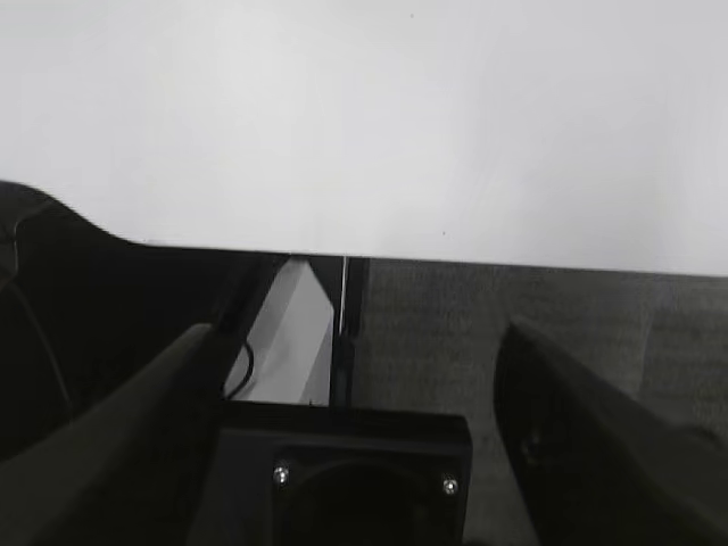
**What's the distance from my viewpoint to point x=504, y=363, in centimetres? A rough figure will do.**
11 centimetres

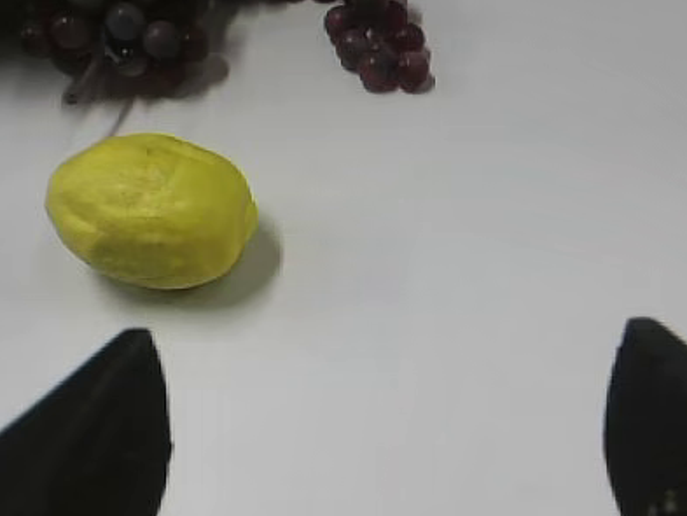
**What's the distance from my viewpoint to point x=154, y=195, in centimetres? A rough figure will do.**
32 centimetres

